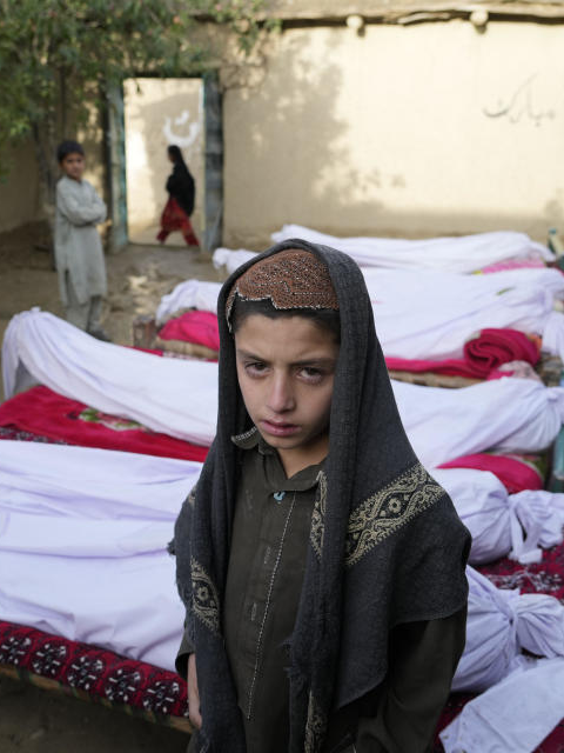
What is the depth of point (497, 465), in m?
2.855
